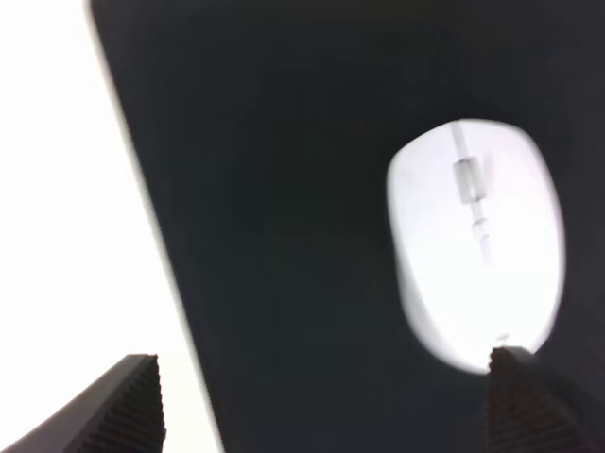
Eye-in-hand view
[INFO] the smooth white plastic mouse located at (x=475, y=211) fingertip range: 12.0 cm
